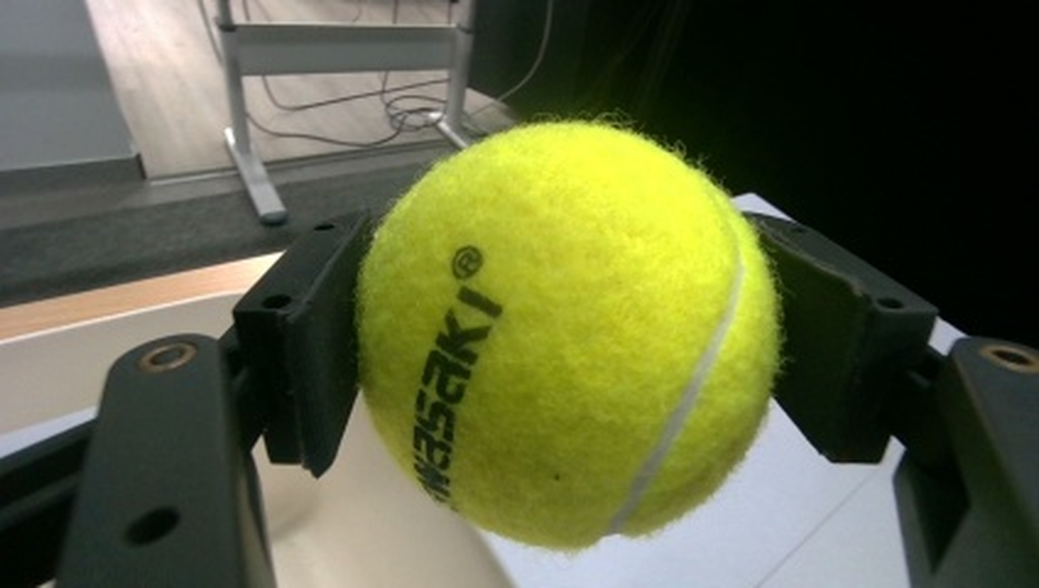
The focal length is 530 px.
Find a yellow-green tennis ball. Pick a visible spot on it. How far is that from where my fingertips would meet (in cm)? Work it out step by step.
Where the fingertips would meet: at (542, 270), depth: about 10.8 cm
Yellow-green tennis ball: at (567, 324), depth: about 6.9 cm
Ahead = object depth - fingertip depth = 6.9 - 10.8 = -3.9 cm
Right of the fingertips: about 0.2 cm
Down from the fingertips: about 0.9 cm
Total distance = sqrt(ahead^2 + right^2 + down^2) = sqrt((-3.9)^2 + 0.2^2 + 0.9^2) = 4.0 cm
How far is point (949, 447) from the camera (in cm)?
7.0
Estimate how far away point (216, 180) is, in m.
1.607
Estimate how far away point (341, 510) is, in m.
0.261
